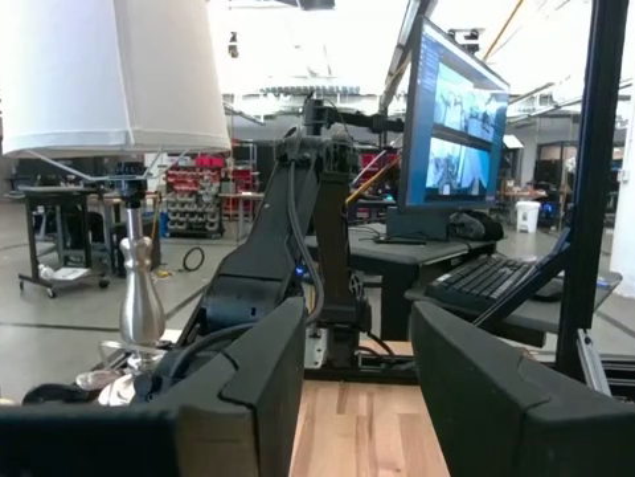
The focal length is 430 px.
Operator: Give me the depth of the point at (406, 188). Answer in feet. Number only.
Robot: 3.1
Operator: The point at (582, 191) is how far from the camera? Answer in feet. Number only.
Robot: 2.0
Operator: Looking at this photo, what's the depth of the point at (49, 269)? Answer in feet. Number only.
Robot: 13.0
Operator: How much distance separates the camera from the point at (62, 221)? Answer in feet. Number only.
Robot: 13.4
Operator: The point at (310, 31) closer than the point at (631, 86)?
Robot: No.
Operator: The point at (532, 168) is less than 8 ft from camera, true?
Robot: No.
Operator: Measure the straight-line distance from the point at (49, 269) to the point at (631, 86). Answer in feet. Number only.
Robot: 18.1
Operator: From the point at (582, 191), how far is the point at (310, 31)? Answer in feet. Number only.
Robot: 17.1
